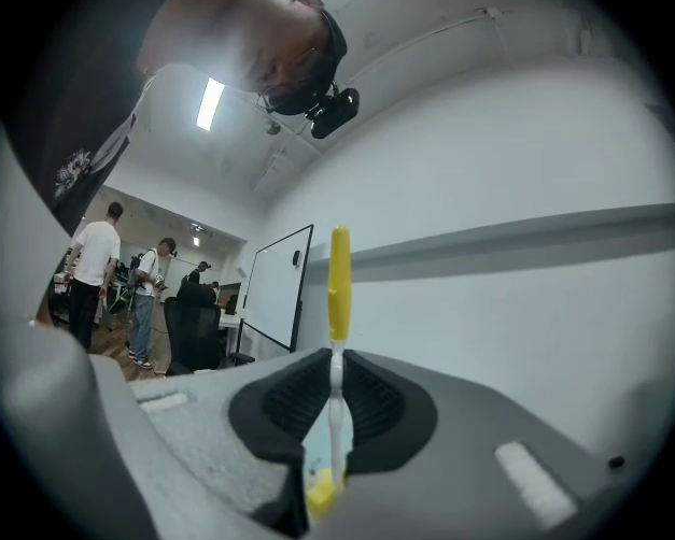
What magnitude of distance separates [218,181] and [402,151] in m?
3.514

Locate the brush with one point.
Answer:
(338, 409)

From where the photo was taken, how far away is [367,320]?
1.053m

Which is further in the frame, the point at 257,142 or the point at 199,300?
the point at 257,142

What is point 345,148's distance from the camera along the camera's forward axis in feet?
5.663

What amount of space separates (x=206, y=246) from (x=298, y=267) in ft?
24.424

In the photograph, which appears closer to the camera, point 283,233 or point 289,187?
point 283,233

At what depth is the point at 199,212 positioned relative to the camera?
8.003 feet

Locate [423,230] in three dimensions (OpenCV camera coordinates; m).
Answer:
(0.456, -0.209, 0.792)

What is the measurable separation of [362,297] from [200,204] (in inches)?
134.03

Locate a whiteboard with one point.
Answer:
[277, 285]

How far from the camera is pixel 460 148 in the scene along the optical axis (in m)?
0.723

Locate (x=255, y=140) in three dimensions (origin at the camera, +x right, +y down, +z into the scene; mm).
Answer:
(-1386, -2198, 2152)

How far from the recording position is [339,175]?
1587 mm

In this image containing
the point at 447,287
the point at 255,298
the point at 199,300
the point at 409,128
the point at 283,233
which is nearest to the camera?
the point at 447,287

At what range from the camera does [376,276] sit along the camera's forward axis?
1115mm

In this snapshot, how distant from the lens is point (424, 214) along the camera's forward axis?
2.659 feet

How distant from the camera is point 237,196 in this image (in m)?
2.976

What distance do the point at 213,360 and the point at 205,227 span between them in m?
2.618
